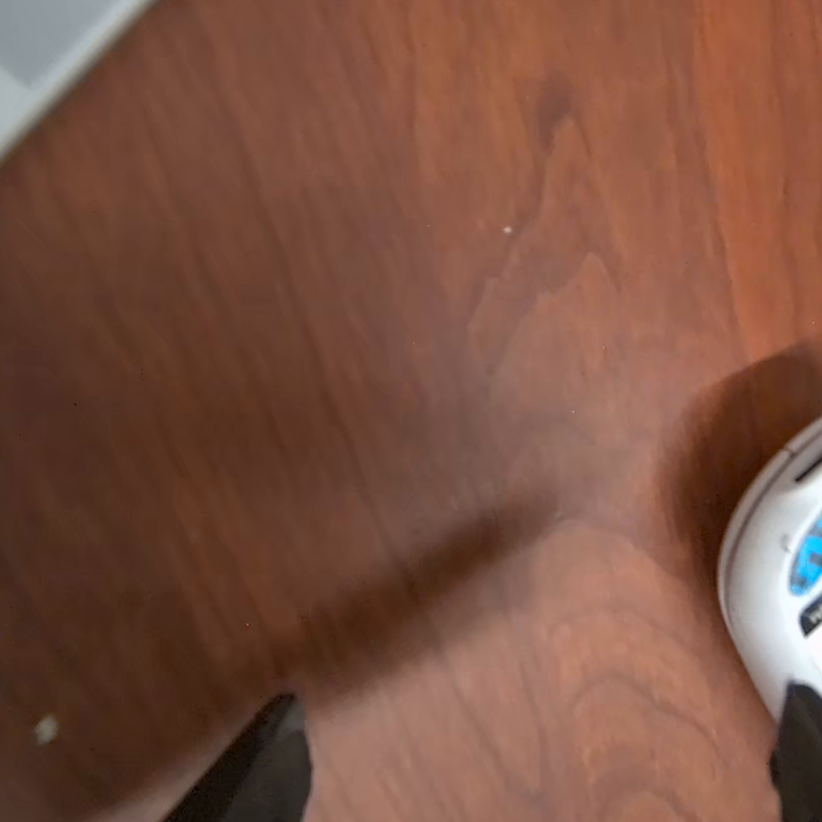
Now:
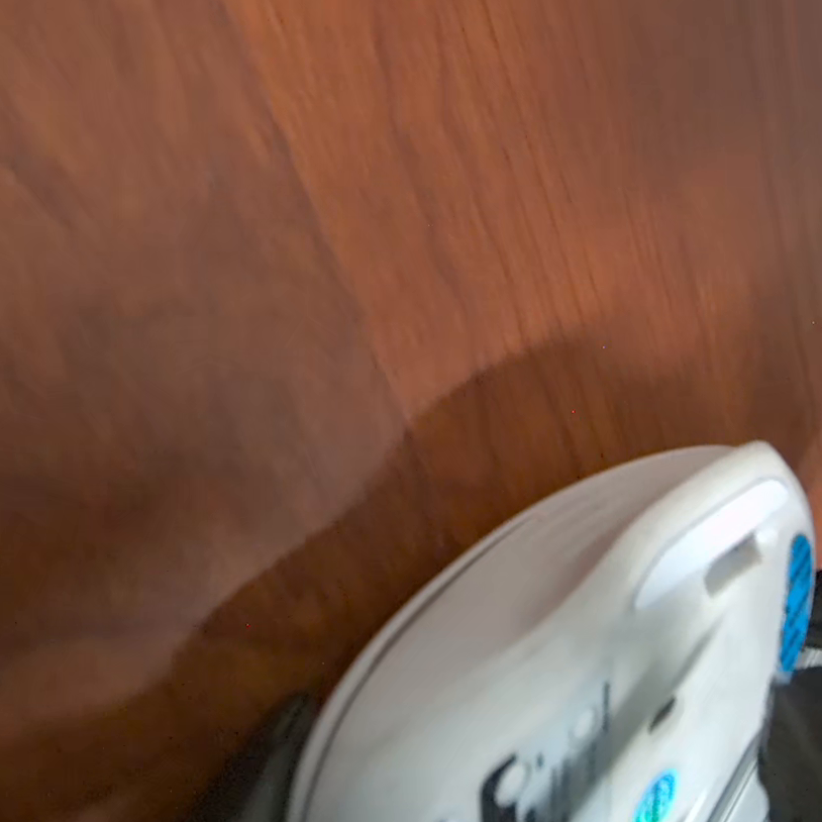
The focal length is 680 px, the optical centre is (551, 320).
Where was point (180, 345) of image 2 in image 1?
[654, 366]
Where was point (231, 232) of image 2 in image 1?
[689, 303]
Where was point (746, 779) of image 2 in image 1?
out of view
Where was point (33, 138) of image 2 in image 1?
[614, 243]
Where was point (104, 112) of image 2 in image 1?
[644, 230]
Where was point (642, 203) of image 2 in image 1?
out of view
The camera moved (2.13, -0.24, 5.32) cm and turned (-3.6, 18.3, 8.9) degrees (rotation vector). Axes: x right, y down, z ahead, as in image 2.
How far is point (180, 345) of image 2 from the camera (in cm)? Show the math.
Same point in image 1: (654, 366)
Lens distortion: small
With the camera's turn undone = (654, 366) rotated by (3.6, -18.3, -8.9) degrees = (438, 324)
Parallax in x = 438 - 180 = 258 px
Pixels from centre = 438 - 551 = -113 px
Depth = (focal length * move right - pixels from centre * move ahead) / parallax = (680 * 2.13 - (-113) * 5.32) / 258 = (1448.4 - (-601.16)) / 258 = 2049.56 / 258 = 7.9 cm
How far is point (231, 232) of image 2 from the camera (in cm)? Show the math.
Same point in image 1: (689, 303)
Lens distortion: small
With the camera's turn undone = (689, 303) rotated by (3.6, -18.3, -8.9) degrees = (463, 256)
Parallax in x = 463 - 231 = 232 px
Pixels from centre = 463 - 551 = -88 px
Depth = (focal length * move right - pixels from centre * move ahead) / parallax = (680 * 2.13 - (-88) * 5.32) / 232 = (1448.4 - (-468.16)) / 232 = 1916.56 / 232 = 8.3 cm
